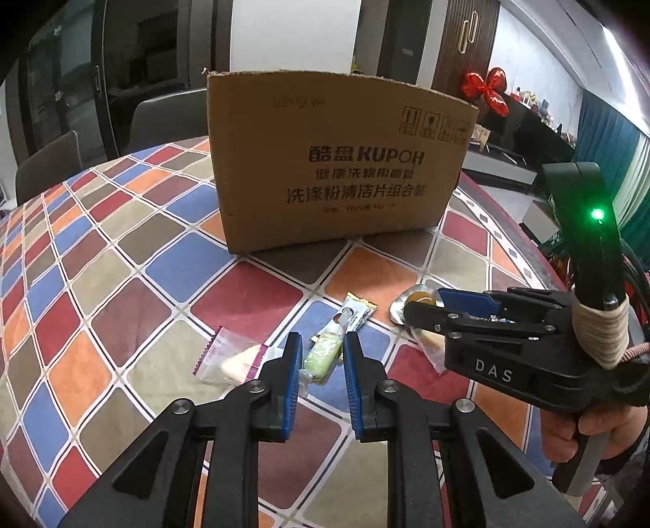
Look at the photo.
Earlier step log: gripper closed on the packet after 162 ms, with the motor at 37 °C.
Assess if the green wrapped candy at (323, 355) is at a larger distance from the camera than point (199, 429).
Answer: Yes
From the camera, how far is point (429, 371)? A rough figure will do.
Answer: Roughly 6 inches from the viewpoint.
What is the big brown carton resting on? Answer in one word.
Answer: Table
What's the camera depth reading for point (320, 460)? A rough figure will do.
Answer: 5 inches.
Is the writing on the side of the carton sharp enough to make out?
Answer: Yes, the larger dark printing on the carton is clear enough to read.
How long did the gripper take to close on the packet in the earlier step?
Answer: 162 ms
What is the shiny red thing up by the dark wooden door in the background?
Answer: It looks like a shiny red bow-shaped balloon decoration.
What's the distance from my viewpoint to the brown cardboard box at (337, 163)? A rough figure will do.
Answer: Close to 7 inches.
